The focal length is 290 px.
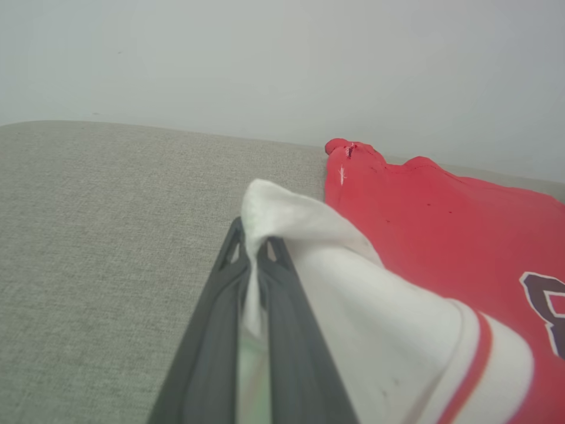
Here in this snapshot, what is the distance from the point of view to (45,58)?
0.444 metres

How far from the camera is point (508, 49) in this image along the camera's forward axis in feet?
1.470

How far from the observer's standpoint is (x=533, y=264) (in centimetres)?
23.4

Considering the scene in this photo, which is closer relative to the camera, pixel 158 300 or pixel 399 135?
pixel 158 300

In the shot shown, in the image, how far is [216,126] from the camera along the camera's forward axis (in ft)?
1.717

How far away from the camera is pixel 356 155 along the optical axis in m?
0.298

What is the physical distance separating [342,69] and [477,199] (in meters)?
0.292

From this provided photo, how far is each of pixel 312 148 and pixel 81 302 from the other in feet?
0.926

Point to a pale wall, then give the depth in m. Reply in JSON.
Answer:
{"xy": [245, 58], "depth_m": 0.452}

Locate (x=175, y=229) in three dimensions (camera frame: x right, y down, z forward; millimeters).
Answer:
(-78, 13, 207)

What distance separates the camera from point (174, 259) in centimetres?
18.7

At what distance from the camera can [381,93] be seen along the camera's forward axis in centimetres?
48.9

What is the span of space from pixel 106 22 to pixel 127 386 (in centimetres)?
51.1

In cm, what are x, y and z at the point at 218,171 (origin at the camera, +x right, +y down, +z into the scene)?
(-6.3, -4.0, 27.9)

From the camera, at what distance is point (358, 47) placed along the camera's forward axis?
0.445m

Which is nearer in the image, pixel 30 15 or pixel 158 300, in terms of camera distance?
pixel 158 300

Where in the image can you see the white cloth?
[305,235]

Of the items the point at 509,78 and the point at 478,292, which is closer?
the point at 478,292

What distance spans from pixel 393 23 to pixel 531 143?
36.3 centimetres
